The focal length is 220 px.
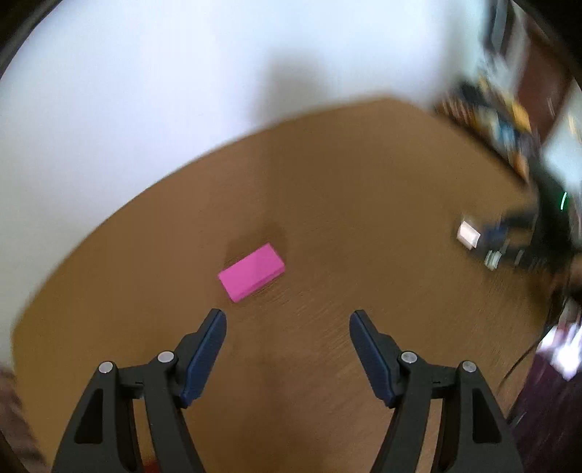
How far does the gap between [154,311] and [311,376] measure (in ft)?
0.630

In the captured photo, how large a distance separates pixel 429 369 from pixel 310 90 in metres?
0.479

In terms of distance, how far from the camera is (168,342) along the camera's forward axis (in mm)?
208

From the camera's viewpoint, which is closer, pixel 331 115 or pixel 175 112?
pixel 175 112

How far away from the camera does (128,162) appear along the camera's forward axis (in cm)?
26.5

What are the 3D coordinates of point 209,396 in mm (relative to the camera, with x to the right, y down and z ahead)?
(-78, 149, 179)

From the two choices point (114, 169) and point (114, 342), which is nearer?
point (114, 342)

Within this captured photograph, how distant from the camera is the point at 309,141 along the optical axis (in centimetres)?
34.0

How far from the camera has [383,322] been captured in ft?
0.667

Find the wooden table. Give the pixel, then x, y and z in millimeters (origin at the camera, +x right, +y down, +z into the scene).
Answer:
[327,189], at (53, -76, 287)

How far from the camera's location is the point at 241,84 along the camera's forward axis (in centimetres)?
28.9

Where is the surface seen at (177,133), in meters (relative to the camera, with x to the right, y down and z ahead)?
(-0.174, -0.181, 0.290)

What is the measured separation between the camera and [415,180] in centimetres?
28.8

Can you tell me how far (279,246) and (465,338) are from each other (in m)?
0.246

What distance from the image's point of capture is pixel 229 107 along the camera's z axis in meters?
0.312

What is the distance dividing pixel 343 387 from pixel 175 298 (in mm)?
205

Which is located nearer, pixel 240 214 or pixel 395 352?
pixel 395 352

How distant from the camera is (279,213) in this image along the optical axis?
275 mm

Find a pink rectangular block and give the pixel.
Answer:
(251, 272)
